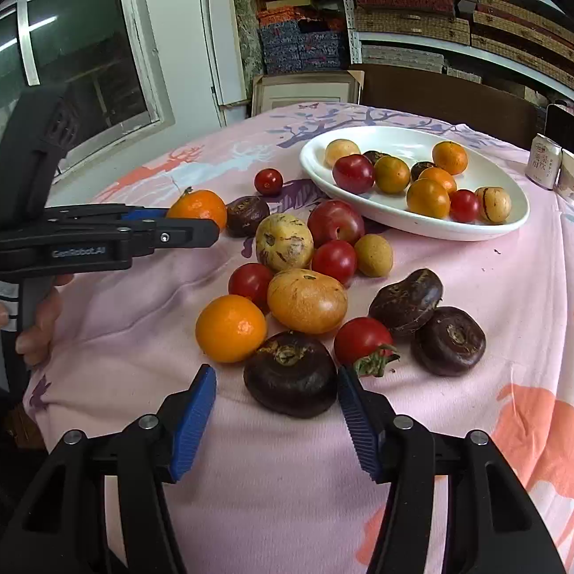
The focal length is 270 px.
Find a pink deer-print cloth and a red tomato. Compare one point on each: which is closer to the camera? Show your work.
Pink deer-print cloth: pixel (277, 495), depth ~ 9.6 cm
Red tomato: pixel (334, 260), depth ~ 16.1 cm
Depths: 9.6 < 16.1
Answer: pink deer-print cloth
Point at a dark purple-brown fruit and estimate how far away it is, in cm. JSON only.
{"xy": [449, 345], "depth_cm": 11.6}
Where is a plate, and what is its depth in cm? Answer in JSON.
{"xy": [412, 146], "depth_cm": 30.2}
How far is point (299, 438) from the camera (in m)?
0.113
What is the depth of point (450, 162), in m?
0.244
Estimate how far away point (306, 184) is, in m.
0.274
